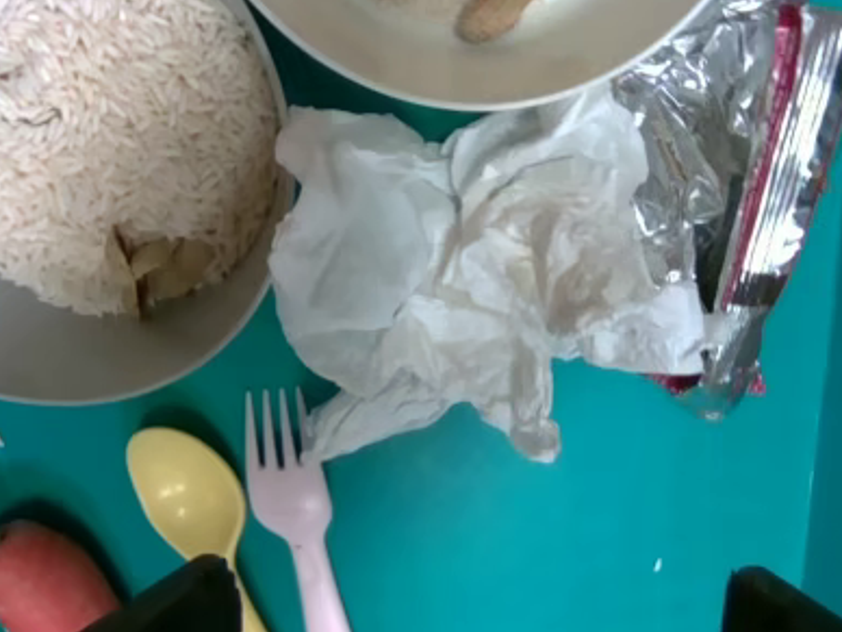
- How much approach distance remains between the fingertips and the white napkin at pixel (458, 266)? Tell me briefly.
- 100 mm forward.
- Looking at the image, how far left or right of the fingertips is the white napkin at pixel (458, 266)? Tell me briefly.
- Estimate: 5 mm to the left.
